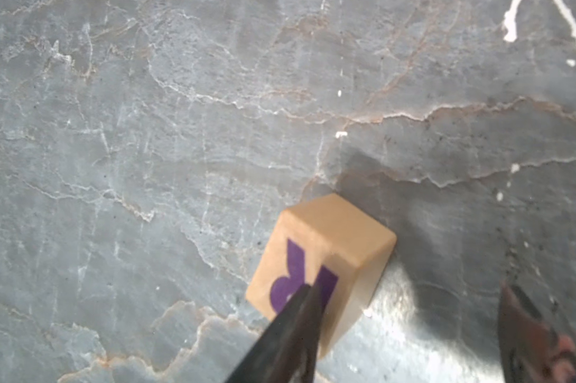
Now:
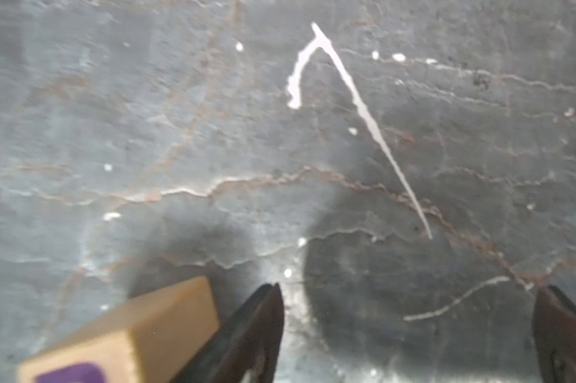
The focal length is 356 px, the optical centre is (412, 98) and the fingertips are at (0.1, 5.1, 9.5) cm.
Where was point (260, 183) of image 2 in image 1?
[474, 111]
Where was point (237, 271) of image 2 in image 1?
[450, 190]
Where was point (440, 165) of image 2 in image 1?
out of view
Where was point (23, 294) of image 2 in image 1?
[270, 194]
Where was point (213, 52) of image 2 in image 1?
out of view
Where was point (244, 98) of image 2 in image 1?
[461, 33]
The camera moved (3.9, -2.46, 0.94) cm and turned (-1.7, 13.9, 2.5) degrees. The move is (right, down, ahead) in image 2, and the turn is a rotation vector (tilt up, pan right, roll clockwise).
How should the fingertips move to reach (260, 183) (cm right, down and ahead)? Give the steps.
Match in image 1: (474, 111)
Lens distortion: small
With the camera's turn undone = (474, 111) rotated by (1.7, -13.9, -2.5) degrees = (387, 99)
Parallax in x = 387 - 260 = 127 px
Pixels from centre = 387 - 412 = -25 px
Depth = (focal length · move right - pixels from centre · move ahead) / parallax = (356 · 3.9 - (-25) · 0.94) / 127 = (1388.4 - (-23.5)) / 127 = 1411.9 / 127 = 11.1 cm
Right of the camera ≈ -4.8 cm
Down from the camera ≈ 2.5 cm
From the fingertips = (right, down, depth) - fingertips = (-4.8, 2.5, 11.1) - (0.1, 5.1, 9.5) = (-4.9, -2.6, 1.6) cm
Is that point where the fingertips would close? no
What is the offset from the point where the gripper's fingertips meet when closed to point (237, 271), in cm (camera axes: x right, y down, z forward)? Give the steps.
Match in image 1: (450, 190)
Lens distortion: small
With the camera's turn undone = (450, 190) rotated by (1.7, -13.9, -2.5) degrees = (367, 179)
Parallax in x = 367 - 237 = 130 px
Pixels from centre = 367 - 412 = -45 px
Depth = (focal length · move right - pixels from centre · move ahead) / parallax = (356 · 3.9 - (-45) · 0.94) / 130 = (1388.4 - (-42.3)) / 130 = 1430.7 / 130 = 11.0 cm
Right of the camera ≈ -5.4 cm
Down from the camera ≈ 5.0 cm
From the fingertips = (right, down, depth) - fingertips = (-5.4, 5.0, 11.0) - (0.1, 5.1, 9.5) = (-5.5, -0.1, 1.5) cm
Is that point where the fingertips would close? no
